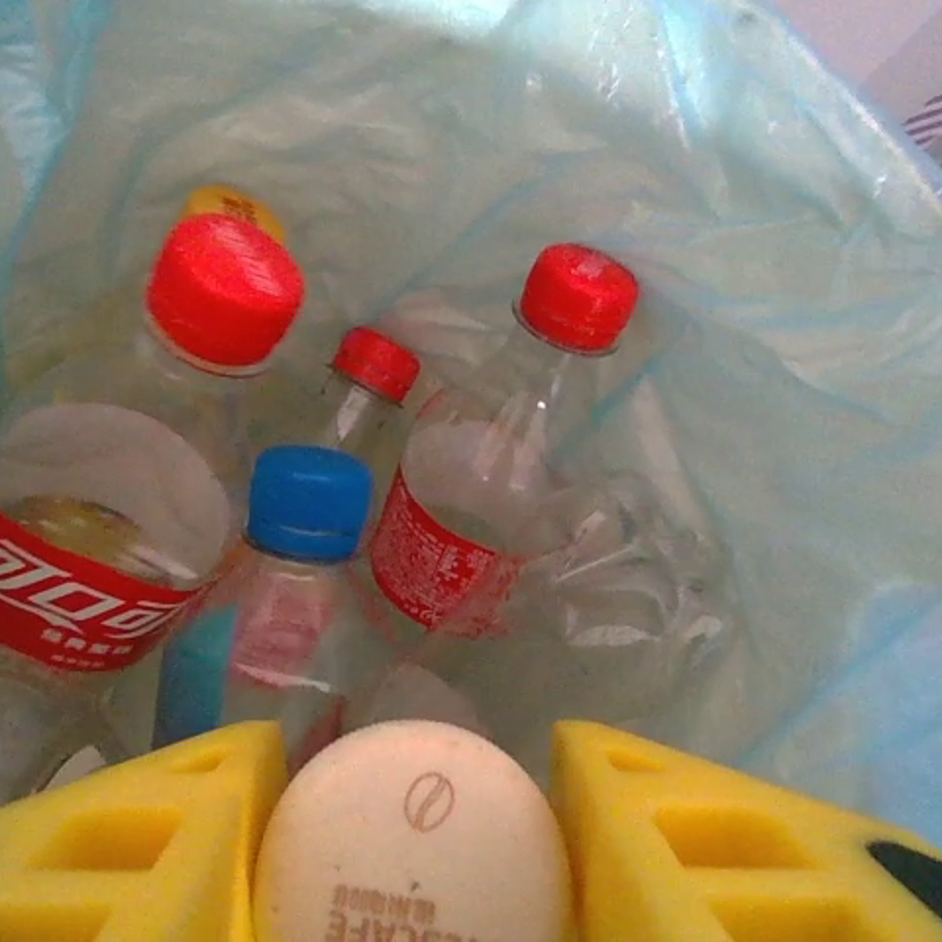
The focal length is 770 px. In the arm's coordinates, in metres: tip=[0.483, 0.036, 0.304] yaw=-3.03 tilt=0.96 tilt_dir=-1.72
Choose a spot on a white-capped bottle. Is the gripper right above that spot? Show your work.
White-capped bottle: pixel (415, 846)
Spot straight below the gripper: (417, 764)
Gap right in the image ≈ -0.008 m
Gap up in the image ≈ -0.008 m
Image right, in the arm's axes = (cos(yaw), sin(yaw)) = (cos(-3.03), sin(-3.03)) = (-0.994, -0.111)
Image up, in the arm's axes = (-sin(yaw), cos(yaw)) = (0.111, -0.994)
Move = gap right · image right + gap up · image up = -0.008 · (-0.994, -0.111) + (-0.008) · (0.111, -0.994) = (0.007, 0.009) m
Goal = tip + move = (0.483, 0.036) + (0.007, 0.009) = (0.490, 0.045) m
Length of the move = √(0.007² + 0.009²) = 0.011 m
Lined up (within 0.02 m)? 0.011 < 0.02, so yes
